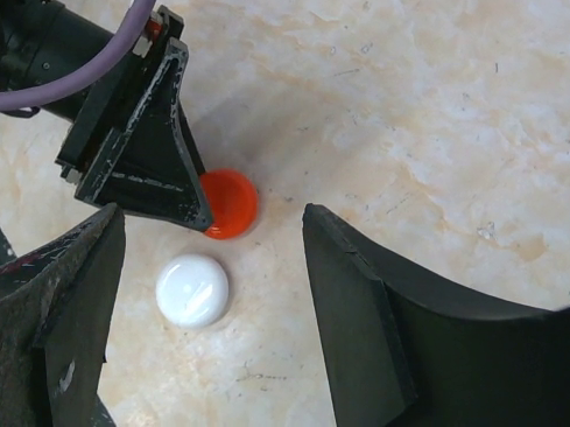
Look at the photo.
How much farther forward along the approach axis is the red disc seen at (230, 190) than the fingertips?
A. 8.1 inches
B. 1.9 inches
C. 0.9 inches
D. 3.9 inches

D

